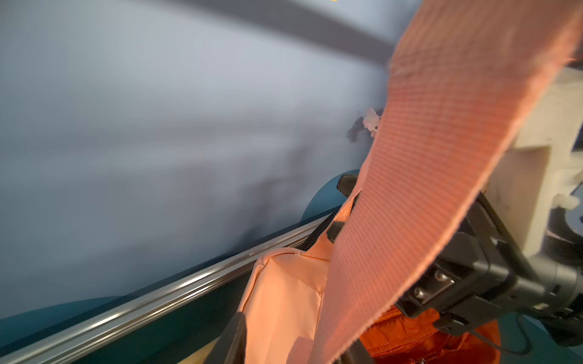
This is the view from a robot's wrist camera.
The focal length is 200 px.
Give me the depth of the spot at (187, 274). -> 39.2 cm.
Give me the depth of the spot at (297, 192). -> 48.0 cm.
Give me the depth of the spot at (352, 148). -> 52.7 cm.
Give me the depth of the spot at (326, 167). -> 50.0 cm.
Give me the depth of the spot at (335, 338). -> 6.7 cm.
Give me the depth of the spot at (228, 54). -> 23.5 cm.
